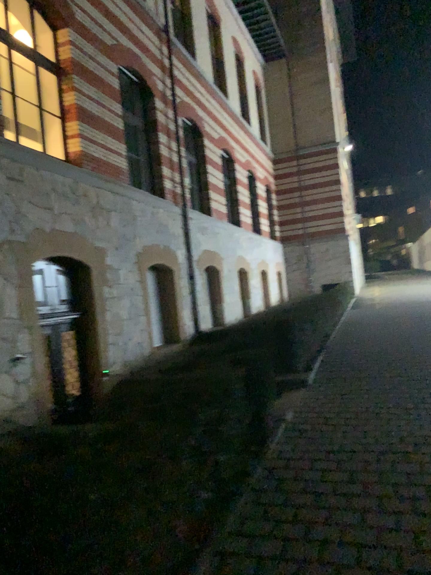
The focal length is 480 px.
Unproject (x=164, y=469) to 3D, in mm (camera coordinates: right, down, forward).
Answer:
(-276, 1026, 2609)

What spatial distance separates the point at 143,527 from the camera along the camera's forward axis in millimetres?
2328

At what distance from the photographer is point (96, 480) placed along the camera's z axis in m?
2.11

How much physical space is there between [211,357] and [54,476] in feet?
8.57

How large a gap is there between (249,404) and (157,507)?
2.15m

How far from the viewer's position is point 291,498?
3188 millimetres

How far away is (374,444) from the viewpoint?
4.02m

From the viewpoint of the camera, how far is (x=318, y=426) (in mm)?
4656

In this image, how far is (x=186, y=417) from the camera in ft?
9.68

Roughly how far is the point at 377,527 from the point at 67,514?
1847 millimetres

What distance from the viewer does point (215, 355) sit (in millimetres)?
4633

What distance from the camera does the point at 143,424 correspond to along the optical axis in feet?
8.49

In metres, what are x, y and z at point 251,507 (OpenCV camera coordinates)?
(0.24, 1.47, 3.11)

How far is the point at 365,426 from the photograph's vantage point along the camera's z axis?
14.7ft

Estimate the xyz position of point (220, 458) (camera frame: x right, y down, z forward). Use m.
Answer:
(0.04, 1.17, 3.17)
